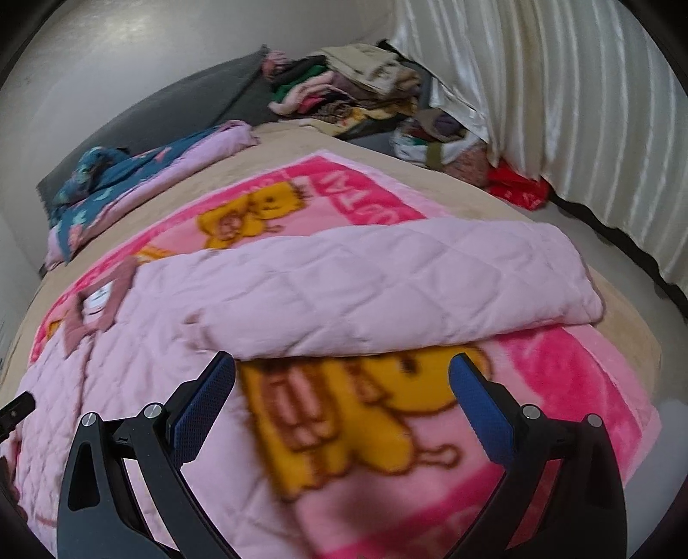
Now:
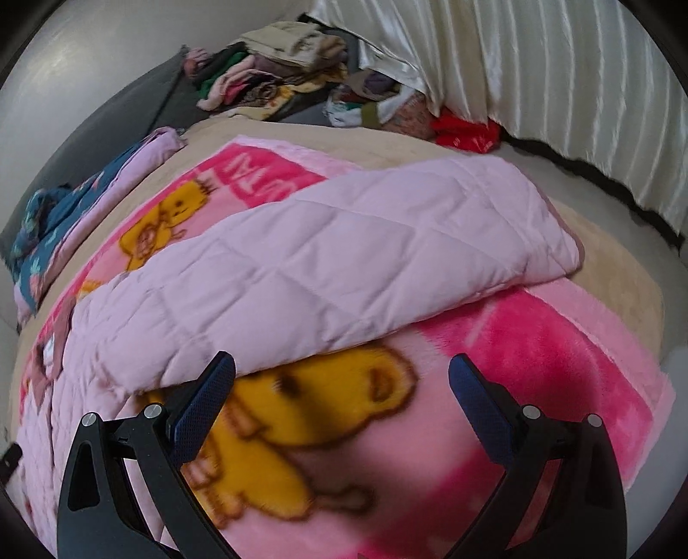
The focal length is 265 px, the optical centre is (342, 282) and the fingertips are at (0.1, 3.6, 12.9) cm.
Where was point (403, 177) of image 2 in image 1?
[491, 232]
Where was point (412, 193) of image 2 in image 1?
[499, 246]
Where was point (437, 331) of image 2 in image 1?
[507, 344]
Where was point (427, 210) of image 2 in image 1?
[509, 260]
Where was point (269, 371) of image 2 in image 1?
[394, 353]
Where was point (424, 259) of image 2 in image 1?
[508, 294]
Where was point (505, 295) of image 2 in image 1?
[550, 328]
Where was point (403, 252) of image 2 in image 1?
[495, 287]
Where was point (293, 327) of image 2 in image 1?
[426, 323]
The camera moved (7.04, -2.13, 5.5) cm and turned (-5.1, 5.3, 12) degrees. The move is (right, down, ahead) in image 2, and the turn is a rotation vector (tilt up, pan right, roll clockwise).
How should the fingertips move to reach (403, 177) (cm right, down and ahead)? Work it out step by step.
Same point in image 1: (491, 232)
Lens distortion: too large to triangulate
Estimated depth ~ 19.5 cm
Right of the camera ~ 4.9 cm
Down from the camera ~ -8.3 cm
From the fingertips = (right, down, depth) - fingertips = (4.9, -8.3, 19.5) - (0.1, 3.6, 12.9) = (4.8, -11.9, 6.6) cm
If I closed now, would that point be between the fingertips? no
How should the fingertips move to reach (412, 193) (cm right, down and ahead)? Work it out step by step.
Same point in image 1: (499, 246)
Lens distortion: too large to triangulate
Estimated depth ~ 17.9 cm
Right of the camera ~ 5.1 cm
Down from the camera ~ -6.4 cm
From the fingertips = (right, down, depth) - fingertips = (5.1, -6.4, 17.9) - (0.1, 3.6, 12.9) = (5.0, -10.0, 5.0) cm
If I closed now, would that point be between the fingertips? no
